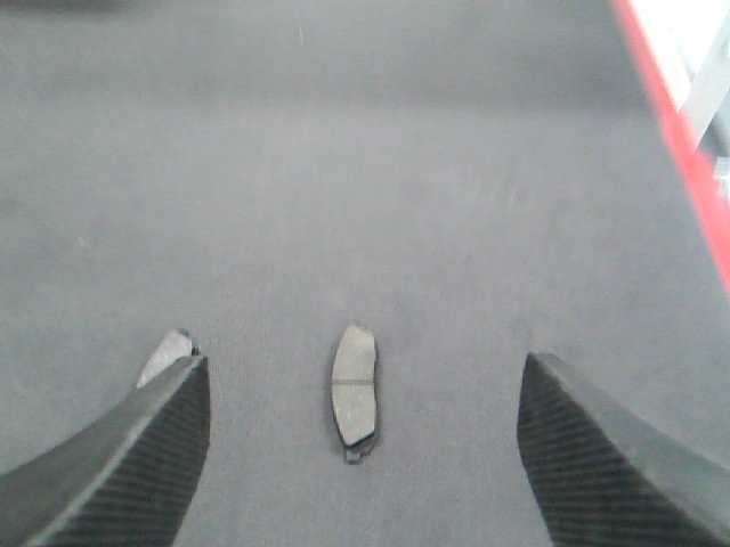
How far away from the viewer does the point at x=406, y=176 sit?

It's 61.5 centimeters away.

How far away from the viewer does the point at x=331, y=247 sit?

It's 54.5 centimeters away.

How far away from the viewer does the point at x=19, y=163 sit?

It's 63.1 centimeters away.

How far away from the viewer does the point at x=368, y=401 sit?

It's 42.4 centimeters away.

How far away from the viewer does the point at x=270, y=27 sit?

It's 82.6 centimeters away.

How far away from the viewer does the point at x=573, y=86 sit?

It's 72.4 centimeters away.

